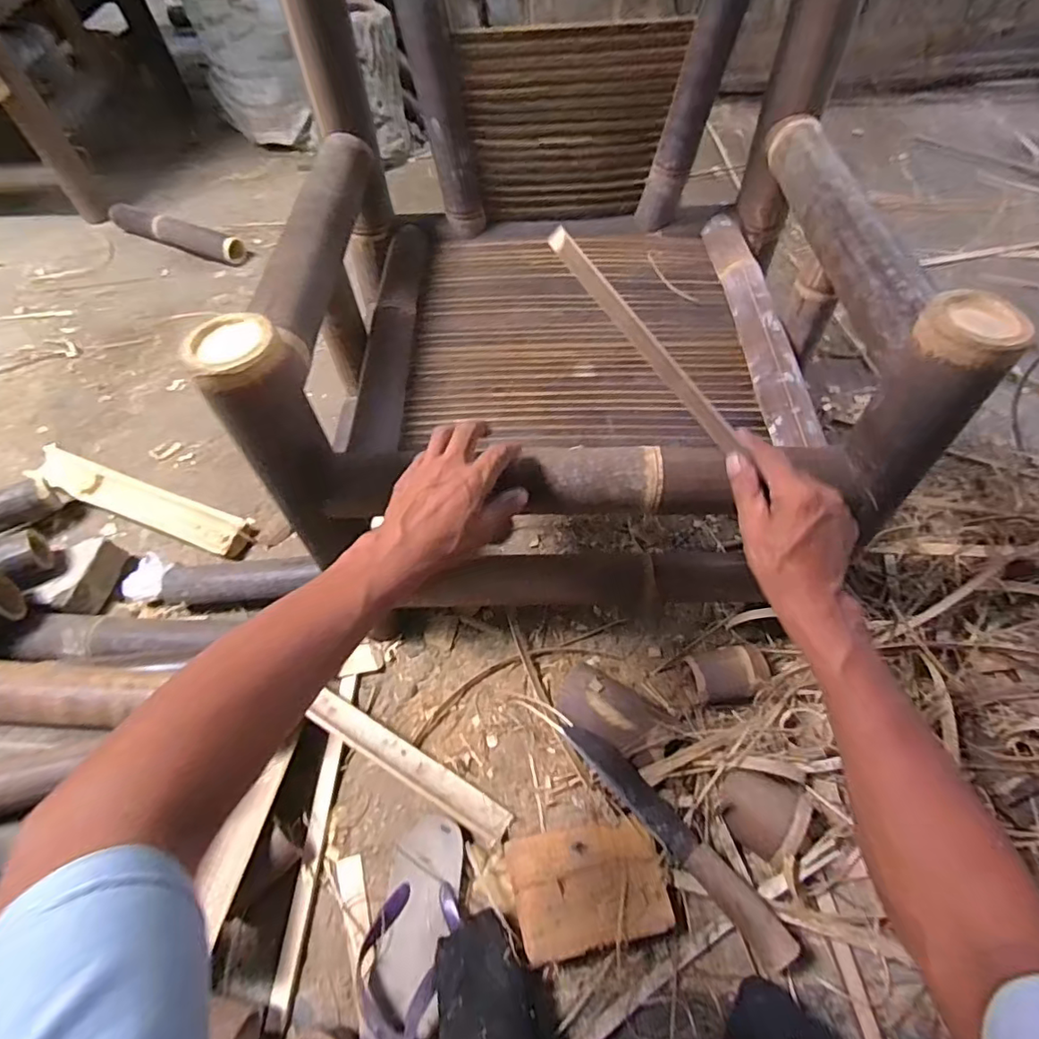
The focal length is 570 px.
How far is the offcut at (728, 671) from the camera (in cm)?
75.3
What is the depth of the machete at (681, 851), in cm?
63.7
